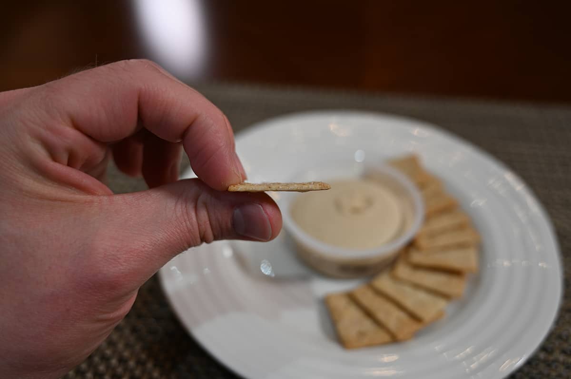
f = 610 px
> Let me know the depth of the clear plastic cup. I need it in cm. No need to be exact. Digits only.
35
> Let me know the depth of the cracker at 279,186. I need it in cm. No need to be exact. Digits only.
24
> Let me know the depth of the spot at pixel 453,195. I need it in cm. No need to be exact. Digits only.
41
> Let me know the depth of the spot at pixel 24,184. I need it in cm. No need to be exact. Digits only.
23
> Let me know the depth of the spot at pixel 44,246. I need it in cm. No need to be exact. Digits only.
23
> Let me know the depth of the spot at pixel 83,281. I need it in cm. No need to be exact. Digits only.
23
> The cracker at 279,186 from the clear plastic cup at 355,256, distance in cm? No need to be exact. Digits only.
13
